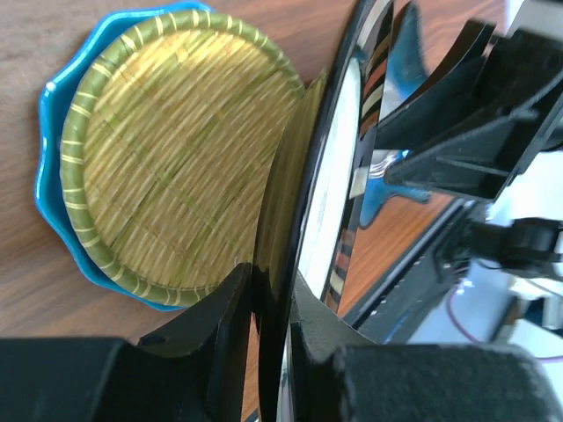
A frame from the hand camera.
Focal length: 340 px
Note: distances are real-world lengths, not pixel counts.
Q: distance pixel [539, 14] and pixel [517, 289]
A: 84.4 cm.
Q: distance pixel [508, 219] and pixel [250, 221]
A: 77.5 cm.
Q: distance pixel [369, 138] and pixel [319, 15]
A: 16.4 cm.
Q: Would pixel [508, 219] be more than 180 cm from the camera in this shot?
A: Nope.
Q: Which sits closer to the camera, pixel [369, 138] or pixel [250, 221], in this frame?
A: Pixel [369, 138].
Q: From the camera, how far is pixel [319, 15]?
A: 30.1 cm.
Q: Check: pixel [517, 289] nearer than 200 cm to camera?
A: Yep.
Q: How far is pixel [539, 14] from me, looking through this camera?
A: 21.9 cm.
